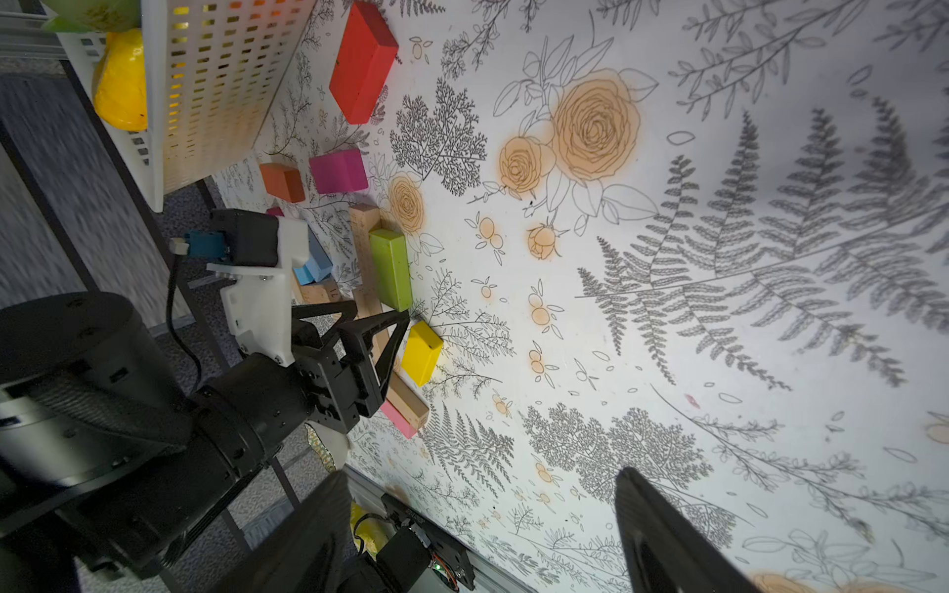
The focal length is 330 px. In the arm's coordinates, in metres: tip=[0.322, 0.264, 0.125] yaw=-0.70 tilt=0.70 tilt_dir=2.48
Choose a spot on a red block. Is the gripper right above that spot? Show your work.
Red block: pixel (362, 62)
Spot straight below the gripper: (625, 319)
Gap right in the image: about -0.175 m
Gap up in the image: about 0.114 m
Image right, in the arm's axes = (cos(yaw), sin(yaw)) = (cos(-0.70), sin(-0.70)) = (0.765, -0.644)
Image up, in the arm's axes = (-sin(yaw), cos(yaw)) = (0.644, 0.765)
Move = gap right * image right + gap up * image up = -0.175 * (0.765, -0.644) + 0.114 * (0.644, 0.765) = (-0.060, 0.200) m
Target = tip + move = (0.322, 0.264) + (-0.060, 0.200) = (0.262, 0.464) m
Distance to move = sqrt((-0.060)^2 + 0.200^2) = 0.209 m
Lined up (within 0.02 m)? 0.209 >= 0.02, so no
